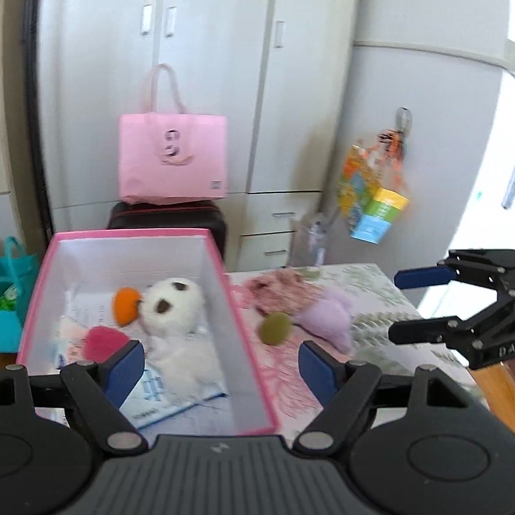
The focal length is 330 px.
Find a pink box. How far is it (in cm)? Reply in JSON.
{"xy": [228, 333], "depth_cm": 34.1}
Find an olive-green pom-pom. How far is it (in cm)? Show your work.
Pixel: (275, 329)
Edges: (265, 344), (285, 313)
Apparent span = sqrt((285 - 265)^2 + (344 - 313)^2) = 37 px
Physical span ≈ 4.9 cm
Distance = focal length * physical span / apparent span = 330 * 4.9 / 37 = 43.7 cm
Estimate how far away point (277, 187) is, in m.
1.219
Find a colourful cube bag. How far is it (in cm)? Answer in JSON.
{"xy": [372, 199], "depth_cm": 85.0}
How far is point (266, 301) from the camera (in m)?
0.456
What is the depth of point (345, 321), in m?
0.437
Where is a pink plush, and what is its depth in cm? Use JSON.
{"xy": [102, 341], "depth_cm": 34.2}
